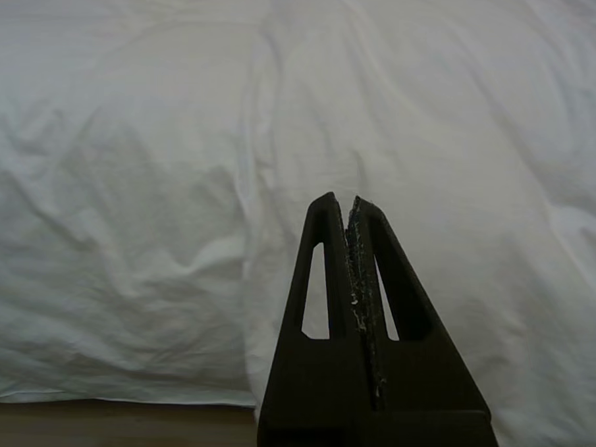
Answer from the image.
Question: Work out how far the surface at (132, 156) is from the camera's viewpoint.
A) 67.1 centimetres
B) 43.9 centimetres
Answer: B) 43.9 centimetres

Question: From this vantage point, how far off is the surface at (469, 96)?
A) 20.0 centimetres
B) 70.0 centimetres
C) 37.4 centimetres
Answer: C) 37.4 centimetres

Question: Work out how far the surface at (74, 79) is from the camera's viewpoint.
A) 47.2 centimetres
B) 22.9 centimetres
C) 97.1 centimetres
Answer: A) 47.2 centimetres

